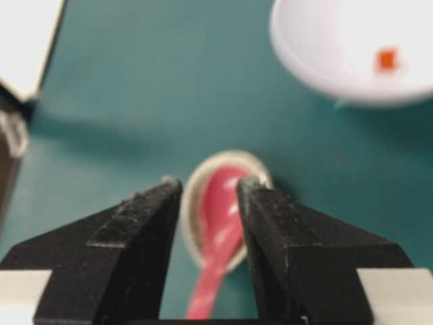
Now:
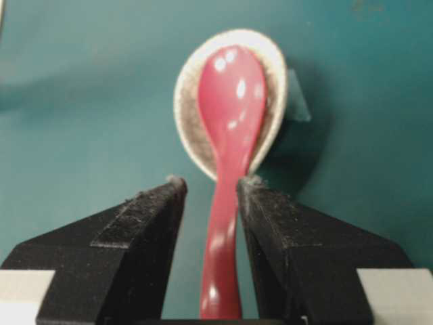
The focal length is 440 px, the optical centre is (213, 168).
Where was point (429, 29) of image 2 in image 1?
[381, 193]
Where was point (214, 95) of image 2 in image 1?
[215, 196]
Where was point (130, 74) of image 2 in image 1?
[154, 143]
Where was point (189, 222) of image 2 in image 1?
[175, 286]
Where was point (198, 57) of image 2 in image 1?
[211, 163]
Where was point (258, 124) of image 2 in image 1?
[242, 232]
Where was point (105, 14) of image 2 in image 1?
[144, 79]
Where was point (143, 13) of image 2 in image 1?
[176, 92]
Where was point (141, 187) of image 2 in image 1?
hidden
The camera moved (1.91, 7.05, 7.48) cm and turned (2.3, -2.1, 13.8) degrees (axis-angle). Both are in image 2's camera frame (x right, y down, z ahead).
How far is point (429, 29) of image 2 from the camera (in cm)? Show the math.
Same point in image 1: (381, 193)
Lens distortion: small
Corrected for the turn = (381, 193) rotated by (-2.3, 2.1, -13.8) degrees = (403, 168)
Shift in y = 168 − 29 = 139 px
Pixels from centre = 168 − 168 = 0 px
Depth = (focal length × move down − pixels from centre × move ahead) / shift = (440 × 7.05 − 0 × 7.48) / 139 = (3102 − 0) / 139 = 3102 / 139 = 22.3 cm
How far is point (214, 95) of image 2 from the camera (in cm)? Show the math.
Same point in image 1: (215, 196)
Lens distortion: small
Corrected for the turn = (215, 196) rotated by (-2.3, 2.1, -13.8) degrees = (240, 210)
Shift in y = 210 − 95 = 115 px
Pixels from centre = 210 − 168 = 42 px
Depth = (focal length × move down − pixels from centre × move ahead) / shift = (440 × 7.05 − 42 × 7.48) / 115 = (3102 − 314.16) / 115 = 2787.84 / 115 = 24.2 cm
